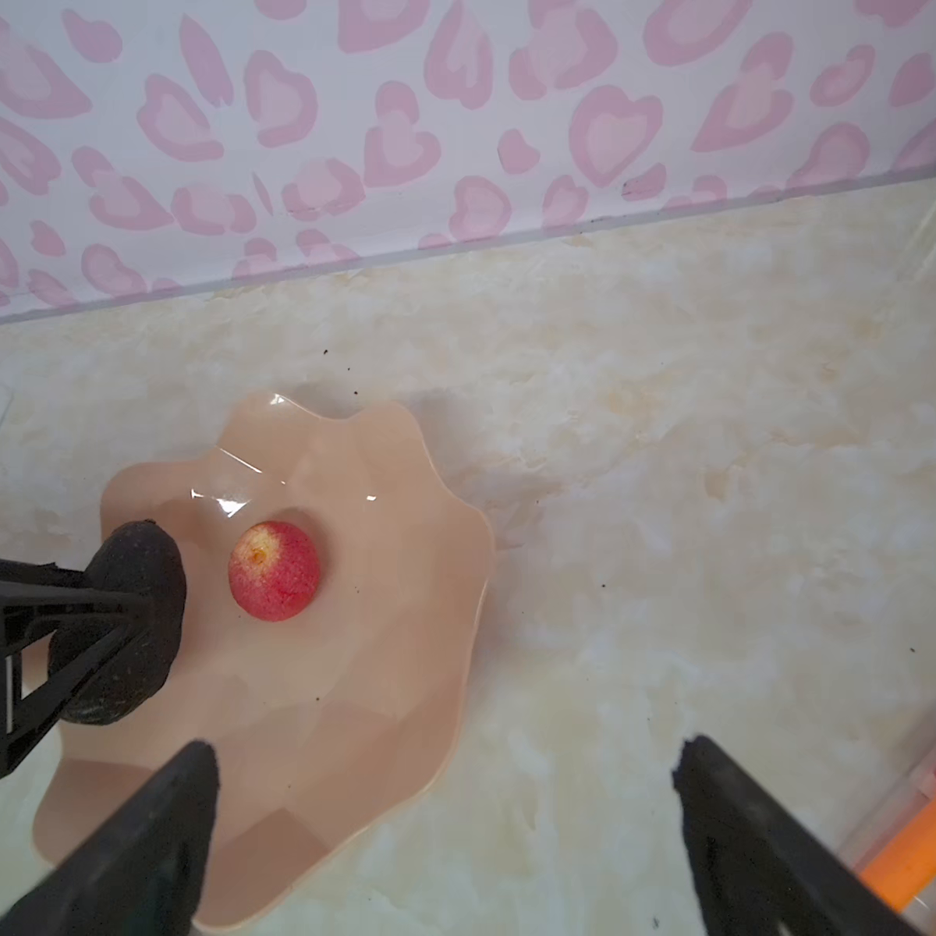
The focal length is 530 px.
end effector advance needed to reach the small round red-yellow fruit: 174 mm
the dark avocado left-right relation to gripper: left
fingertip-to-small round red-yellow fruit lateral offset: 90 mm left
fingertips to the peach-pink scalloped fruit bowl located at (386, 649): 205 mm
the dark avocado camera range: 268 mm
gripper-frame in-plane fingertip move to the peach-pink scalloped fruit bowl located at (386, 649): 28 mm left, 128 mm down
